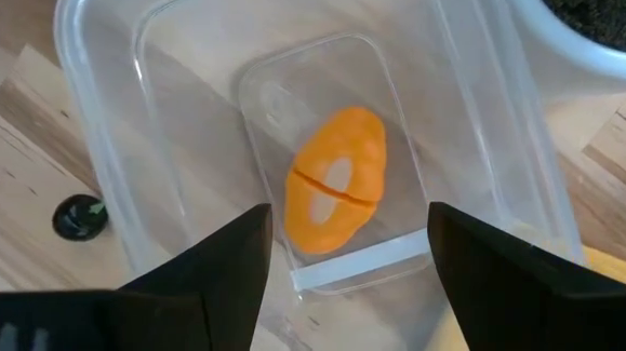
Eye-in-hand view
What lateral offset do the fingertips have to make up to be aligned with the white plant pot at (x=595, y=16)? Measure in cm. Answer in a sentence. The horizontal offset in the image from the tool tip to the white plant pot at (x=595, y=16) is 7.0 cm right.
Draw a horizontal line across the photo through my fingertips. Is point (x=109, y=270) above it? No.
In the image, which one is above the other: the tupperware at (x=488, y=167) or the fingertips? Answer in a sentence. In the image, the tupperware at (x=488, y=167) is above the fingertips.
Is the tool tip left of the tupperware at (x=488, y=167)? yes
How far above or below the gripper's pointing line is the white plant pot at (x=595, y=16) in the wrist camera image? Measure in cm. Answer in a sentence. On the wrist cam picture, the white plant pot at (x=595, y=16) is away from where the fingers aim, vertically, by 5.9 cm up.
